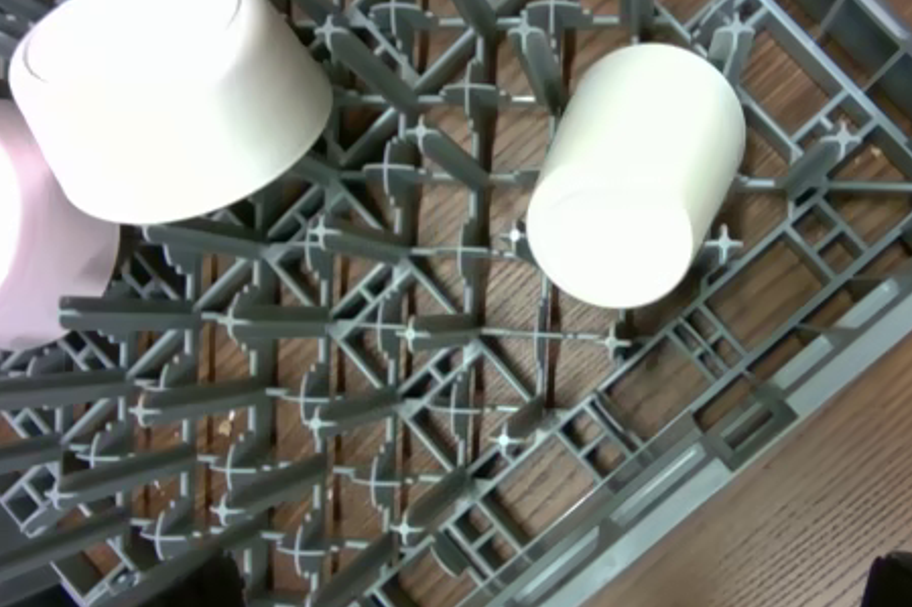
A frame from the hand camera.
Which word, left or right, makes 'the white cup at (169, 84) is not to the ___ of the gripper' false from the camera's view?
Left
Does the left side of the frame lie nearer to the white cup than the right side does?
Yes
